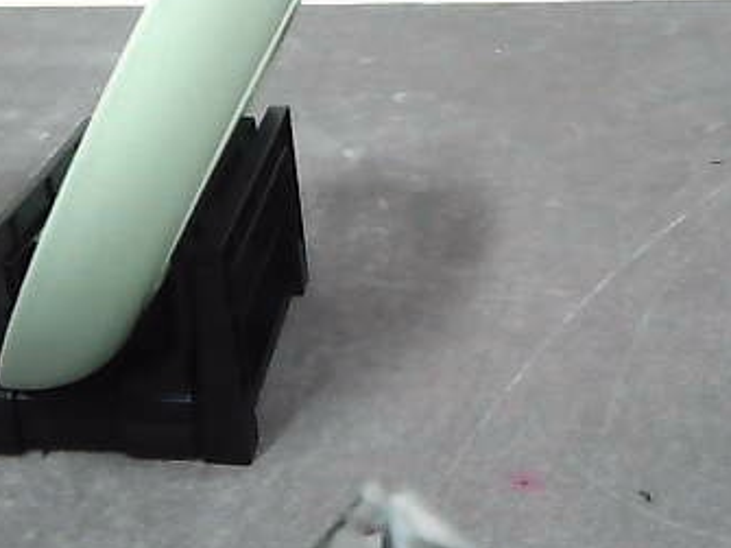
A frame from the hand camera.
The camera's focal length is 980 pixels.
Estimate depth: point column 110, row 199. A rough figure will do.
0.23 metres
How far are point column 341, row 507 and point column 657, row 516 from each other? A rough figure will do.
0.09 metres
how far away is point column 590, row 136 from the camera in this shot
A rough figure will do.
0.52 metres
